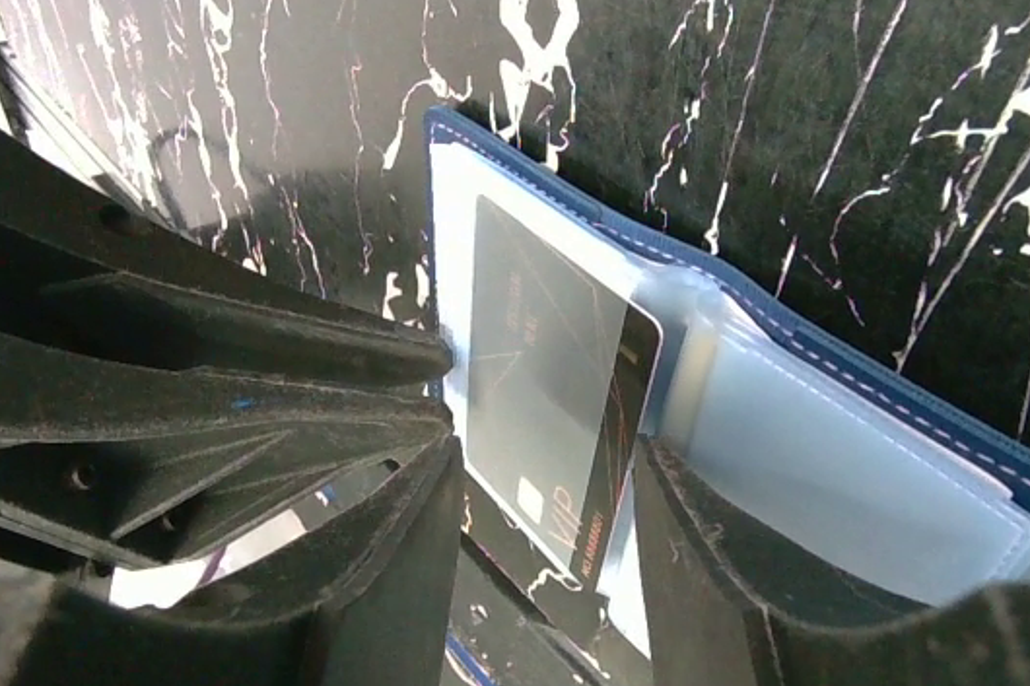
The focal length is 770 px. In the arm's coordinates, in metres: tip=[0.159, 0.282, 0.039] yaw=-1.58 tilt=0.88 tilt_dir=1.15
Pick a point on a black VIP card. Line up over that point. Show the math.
Black VIP card: pixel (564, 354)
Where the gripper would land: (597, 426)
Error right in the image ≈ -0.010 m
Error up in the image ≈ 0.013 m
Image right, in the arm's axes = (cos(yaw), sin(yaw)) = (cos(-1.58), sin(-1.58)) = (-0.009, -1.000)
Image up, in the arm's axes = (-sin(yaw), cos(yaw)) = (1.000, -0.009)
Move = error right × image right + error up × image up = -0.010 × (-0.009, -1.000) + 0.013 × (1.000, -0.009) = (0.013, 0.010) m
Goal = tip + move = (0.159, 0.282) + (0.013, 0.010) = (0.172, 0.292) m
Length of the move = √(0.013² + 0.010²) = 0.016 m
Lined up to begin with (within 0.02 m)? 0.016 < 0.02, so yes
